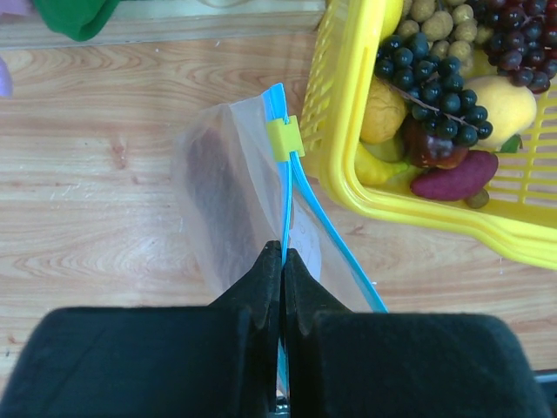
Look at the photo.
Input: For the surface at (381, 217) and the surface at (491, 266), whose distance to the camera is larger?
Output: The surface at (491, 266)
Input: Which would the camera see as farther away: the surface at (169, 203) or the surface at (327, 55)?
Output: The surface at (169, 203)
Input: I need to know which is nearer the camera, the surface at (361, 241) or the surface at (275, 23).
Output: The surface at (275, 23)
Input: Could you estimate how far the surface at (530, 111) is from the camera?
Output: 36.3 centimetres
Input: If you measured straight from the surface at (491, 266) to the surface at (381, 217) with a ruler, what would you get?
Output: 38.9 centimetres
